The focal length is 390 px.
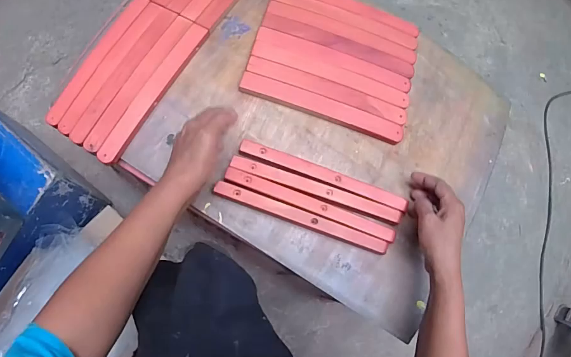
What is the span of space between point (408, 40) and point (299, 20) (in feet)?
0.548

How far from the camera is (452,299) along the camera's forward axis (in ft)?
1.301

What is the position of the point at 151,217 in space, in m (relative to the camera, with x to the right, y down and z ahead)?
(-0.120, 0.035, 0.335)

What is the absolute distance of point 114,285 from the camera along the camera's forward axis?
0.289m

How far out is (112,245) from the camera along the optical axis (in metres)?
0.303

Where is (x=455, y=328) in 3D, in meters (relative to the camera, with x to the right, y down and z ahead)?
(0.197, 0.162, 0.385)

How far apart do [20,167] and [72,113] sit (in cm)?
13.0

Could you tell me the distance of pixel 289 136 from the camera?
50.6 cm

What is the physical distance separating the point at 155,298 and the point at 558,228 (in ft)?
3.631

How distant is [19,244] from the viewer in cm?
48.1

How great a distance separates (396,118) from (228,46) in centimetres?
25.1

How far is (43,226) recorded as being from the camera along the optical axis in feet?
1.665

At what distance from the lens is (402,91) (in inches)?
20.78

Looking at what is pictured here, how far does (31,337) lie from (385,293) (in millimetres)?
415

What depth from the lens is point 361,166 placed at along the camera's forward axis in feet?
1.672

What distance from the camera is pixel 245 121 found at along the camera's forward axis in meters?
0.501

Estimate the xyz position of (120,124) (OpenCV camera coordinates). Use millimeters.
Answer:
(-209, -71, 463)
